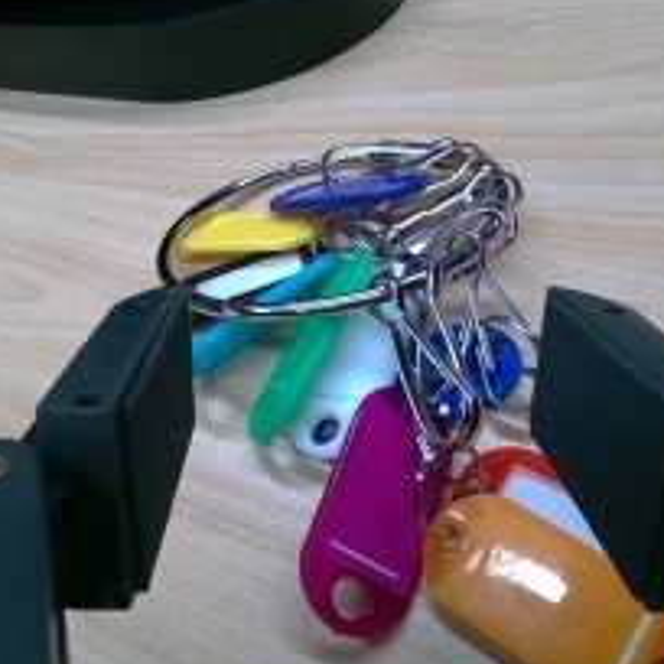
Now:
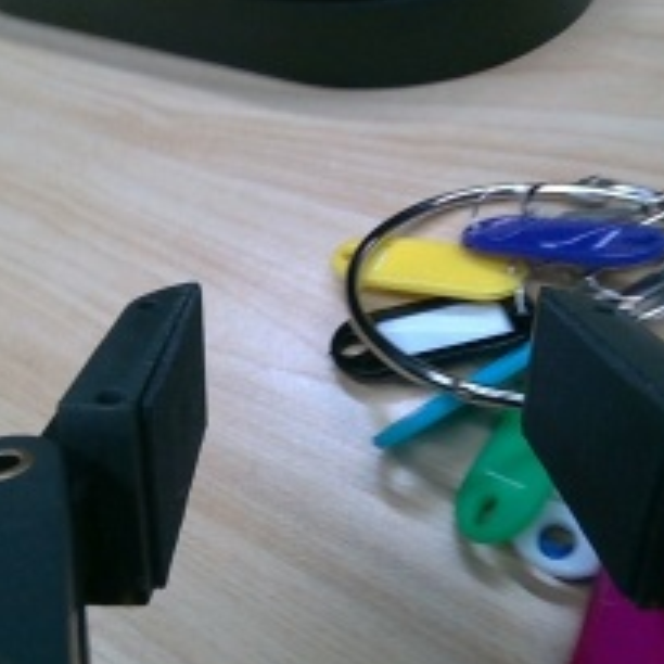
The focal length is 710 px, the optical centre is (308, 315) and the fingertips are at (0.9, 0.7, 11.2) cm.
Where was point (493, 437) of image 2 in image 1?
[284, 358]
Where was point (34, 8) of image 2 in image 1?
out of view
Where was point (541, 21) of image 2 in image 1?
[357, 23]
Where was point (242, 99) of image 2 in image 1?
[98, 120]
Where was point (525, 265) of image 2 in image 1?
[318, 216]
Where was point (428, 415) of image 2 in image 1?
[225, 346]
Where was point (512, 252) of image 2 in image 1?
[307, 207]
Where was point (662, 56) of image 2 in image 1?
[458, 40]
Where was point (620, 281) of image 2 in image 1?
[391, 217]
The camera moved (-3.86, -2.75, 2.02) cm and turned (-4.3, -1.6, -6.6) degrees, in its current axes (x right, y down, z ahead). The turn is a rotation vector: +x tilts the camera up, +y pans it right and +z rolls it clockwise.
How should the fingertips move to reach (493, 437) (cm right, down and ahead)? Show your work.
In image 1: (284, 358)
Lens distortion: small
Without the rotation = (284, 358) rotated by (4.3, 1.6, 6.6) degrees = (302, 303)
Shift in x = 302 - 493 = -191 px
Pixels from centre = 302 - 308 = -6 px
Depth = (focal length * move right - pixels from centre * move ahead) / shift = (710 * (-3.86) - (-6) * 2.02) / (-191) = (-2740.6 - (-12.12)) / (-191) = -2728.48 / (-191) = 14.3 cm
Right of the camera = (x - centre x) * depth / focal length = (493 - 308) * 14.3 / 710 = 3.7 cm
Down from the camera = (y - centre y) * depth / focal length = (437 - 315) * 14.3 / 710 = 2.5 cm
Offset = (right, down, depth) - fingertips = (3.7, 2.5, 14.3) - (0.9, 0.7, 11.2) = (2.8, 1.8, 3.1) cm
Between the fingers? no
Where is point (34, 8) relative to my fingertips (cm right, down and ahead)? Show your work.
In image 1: out of view, so can't triangulate
Estimated depth: about 29.0 cm
Right of the camera: about -11.3 cm
Down from the camera: about -12.7 cm
Offset = (right, down, depth) - fingertips = (-11.3, -12.7, 29.0) - (0.9, 0.7, 11.2) = (-12.2, -13.4, 17.8) cm
Between the fingers? no
